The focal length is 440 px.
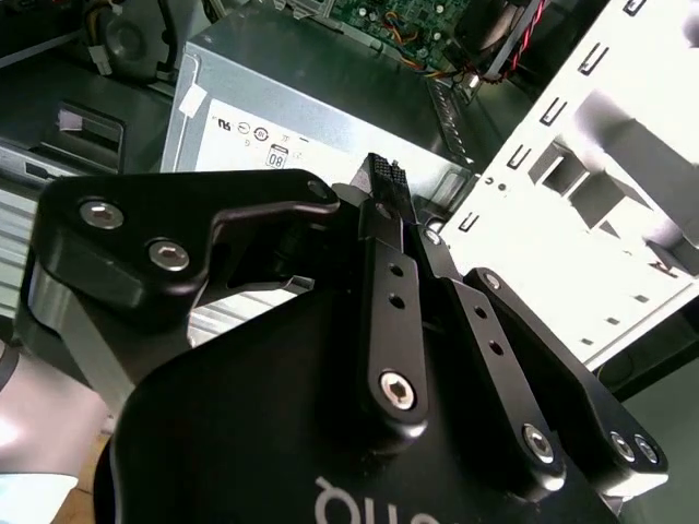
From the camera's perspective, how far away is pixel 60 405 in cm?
39.9

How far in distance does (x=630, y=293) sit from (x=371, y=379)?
1.628ft

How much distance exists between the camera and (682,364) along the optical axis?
5.518 feet

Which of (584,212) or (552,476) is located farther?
(584,212)

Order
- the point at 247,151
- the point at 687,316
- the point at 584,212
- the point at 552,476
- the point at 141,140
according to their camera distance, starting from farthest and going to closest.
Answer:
the point at 687,316 > the point at 584,212 > the point at 141,140 > the point at 247,151 > the point at 552,476

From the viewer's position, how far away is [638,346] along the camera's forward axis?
1.672 m

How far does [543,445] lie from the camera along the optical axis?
73 millimetres

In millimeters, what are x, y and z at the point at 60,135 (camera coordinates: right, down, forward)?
(-139, -61, 208)

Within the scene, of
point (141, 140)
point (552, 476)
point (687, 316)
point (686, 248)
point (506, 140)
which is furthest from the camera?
point (687, 316)

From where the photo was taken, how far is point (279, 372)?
7.1cm

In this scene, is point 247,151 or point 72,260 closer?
point 72,260

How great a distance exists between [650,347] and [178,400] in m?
2.042

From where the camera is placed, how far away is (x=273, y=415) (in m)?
0.065

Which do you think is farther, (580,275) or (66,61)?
(580,275)

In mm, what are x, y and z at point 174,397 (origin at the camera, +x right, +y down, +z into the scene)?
(-24, 19, 60)

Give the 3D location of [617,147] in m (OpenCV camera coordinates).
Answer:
(0.216, -0.090, 0.343)

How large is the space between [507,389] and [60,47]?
1.237ft

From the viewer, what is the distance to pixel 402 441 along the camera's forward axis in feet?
0.212

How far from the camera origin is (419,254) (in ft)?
0.408

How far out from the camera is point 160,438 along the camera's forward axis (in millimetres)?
55

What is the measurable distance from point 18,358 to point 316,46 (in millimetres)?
399

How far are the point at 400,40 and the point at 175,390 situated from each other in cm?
30.0

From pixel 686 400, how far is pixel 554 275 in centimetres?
169.3
